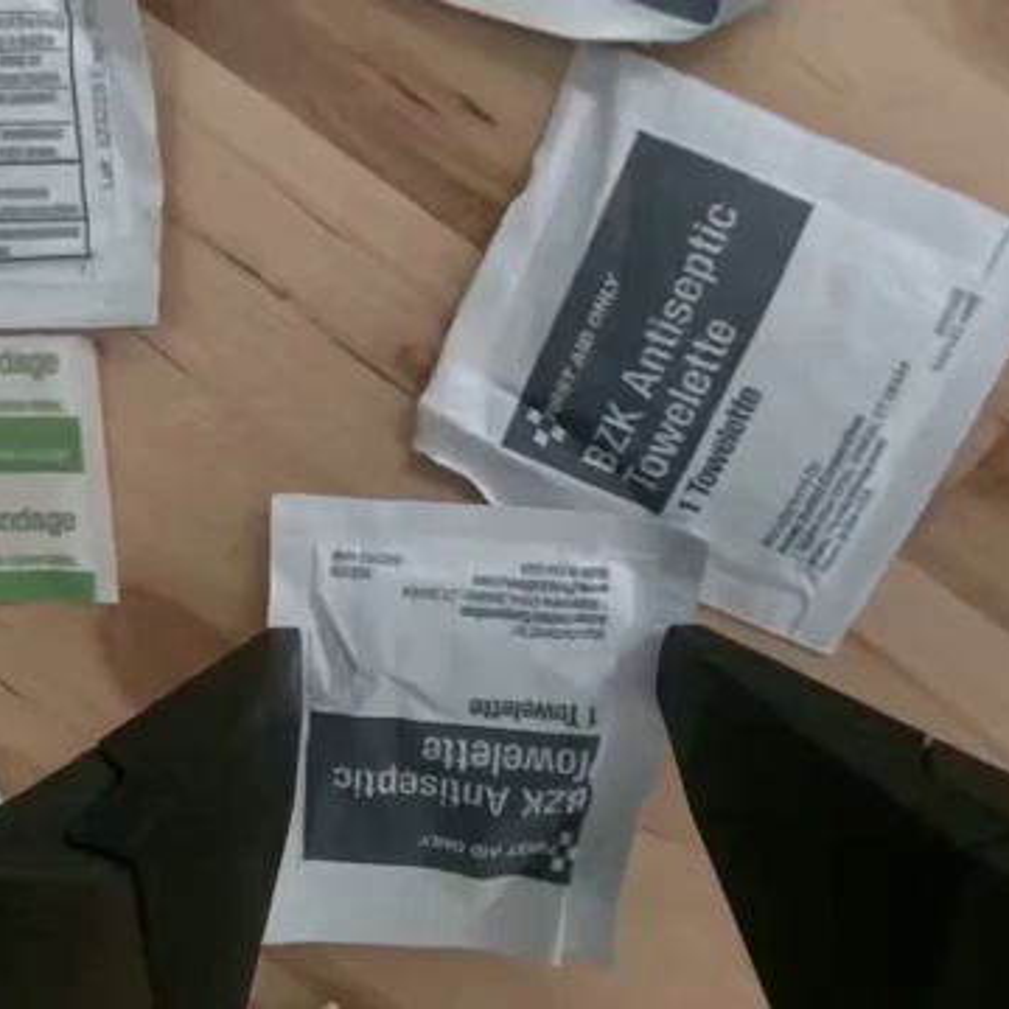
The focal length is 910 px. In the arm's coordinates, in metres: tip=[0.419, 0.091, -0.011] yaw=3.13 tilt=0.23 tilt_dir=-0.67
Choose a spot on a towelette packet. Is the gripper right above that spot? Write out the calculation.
Towelette packet: at (337, 606)
Going straight down, the gripper lands at: (499, 661)
Gap right in the picture ≈ -0.019 m
Gap up in the picture ≈ 0.006 m
Picture right, in the arm's axes = (cos(yaw), sin(yaw)) = (cos(3.13), sin(3.13)) = (-1.000, 0.012)
Picture up, in the arm's axes = (-sin(yaw), cos(yaw)) = (-0.012, -1.000)
Move = gap right * picture right + gap up * picture up = -0.019 * (-1.000, 0.012) + 0.006 * (-0.012, -1.000) = (0.019, -0.006) m
Target = tip + move = (0.419, 0.091) + (0.019, -0.006) = (0.438, 0.085) m
Length of the move = sqrt(0.019^2 + (-0.006)^2) = 0.01992 m
Lined up (within 0.02 m)? 0.01992 < 0.02, so yes
